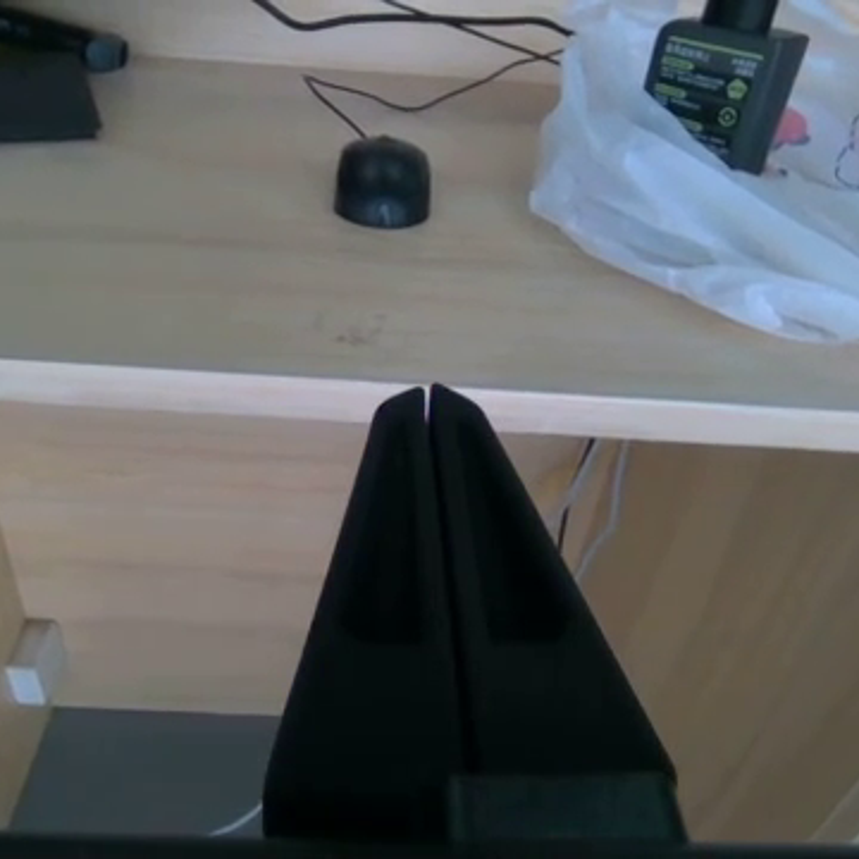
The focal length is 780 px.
the mouse seen at x=382, y=182 span across	4.9 centimetres.
lens-to-flask seen at x=719, y=70 distance	37.0 centimetres.
which farther the bag seen at x=850, y=215 vs the mouse seen at x=382, y=182	The mouse.
